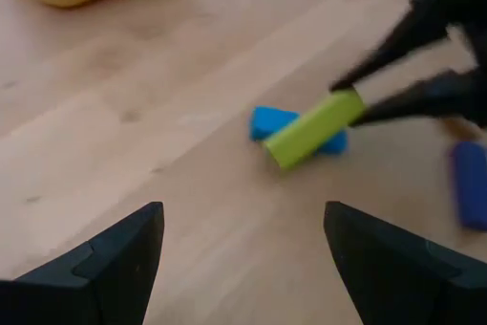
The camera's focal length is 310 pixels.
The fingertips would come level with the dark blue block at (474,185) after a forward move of 0.133 meters.
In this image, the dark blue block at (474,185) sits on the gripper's right.
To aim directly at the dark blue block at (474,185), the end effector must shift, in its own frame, down.
